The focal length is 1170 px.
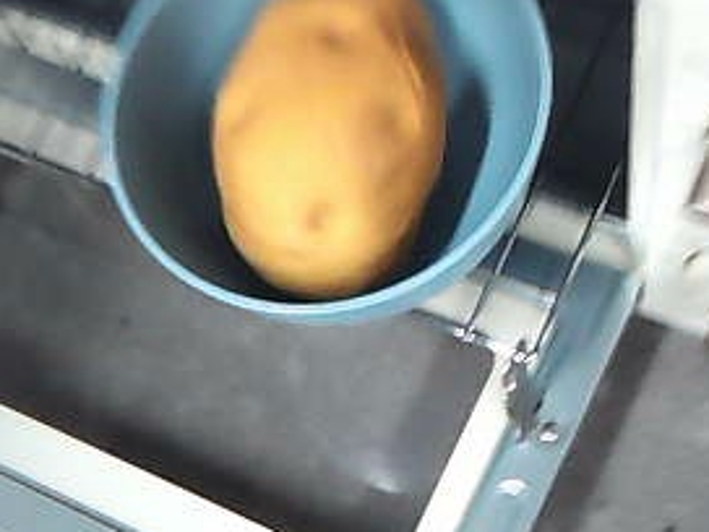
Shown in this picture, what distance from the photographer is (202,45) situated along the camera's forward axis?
0.34m

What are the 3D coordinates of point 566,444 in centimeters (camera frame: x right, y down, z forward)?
(6.6, 5.6, 36.1)

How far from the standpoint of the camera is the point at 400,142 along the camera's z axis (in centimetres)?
30.9

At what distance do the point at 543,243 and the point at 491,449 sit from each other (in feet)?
0.23

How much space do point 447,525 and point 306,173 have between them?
0.13 metres

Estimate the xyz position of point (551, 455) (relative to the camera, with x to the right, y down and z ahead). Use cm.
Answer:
(6.1, 5.9, 36.0)

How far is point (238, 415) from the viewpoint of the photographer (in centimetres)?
43.0

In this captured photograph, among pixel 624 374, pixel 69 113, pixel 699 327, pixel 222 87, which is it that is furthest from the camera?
pixel 69 113

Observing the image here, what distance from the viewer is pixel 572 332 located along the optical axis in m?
0.39

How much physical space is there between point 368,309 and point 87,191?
0.22m

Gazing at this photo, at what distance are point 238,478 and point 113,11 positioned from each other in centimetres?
16.8

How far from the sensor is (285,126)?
305 mm

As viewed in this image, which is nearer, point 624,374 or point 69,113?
point 624,374

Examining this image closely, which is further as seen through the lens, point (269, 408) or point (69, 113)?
point (69, 113)

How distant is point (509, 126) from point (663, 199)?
0.04 m

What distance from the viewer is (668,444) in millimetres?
394

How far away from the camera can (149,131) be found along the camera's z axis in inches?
12.90

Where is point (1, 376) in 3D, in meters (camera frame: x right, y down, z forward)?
(-0.135, 0.043, 0.455)

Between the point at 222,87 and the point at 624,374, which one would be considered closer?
the point at 222,87

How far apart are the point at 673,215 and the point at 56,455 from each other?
220 millimetres

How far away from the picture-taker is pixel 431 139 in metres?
0.32

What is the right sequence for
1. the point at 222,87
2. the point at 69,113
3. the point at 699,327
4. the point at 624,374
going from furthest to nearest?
1. the point at 69,113
2. the point at 624,374
3. the point at 699,327
4. the point at 222,87

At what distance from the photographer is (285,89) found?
1.013ft
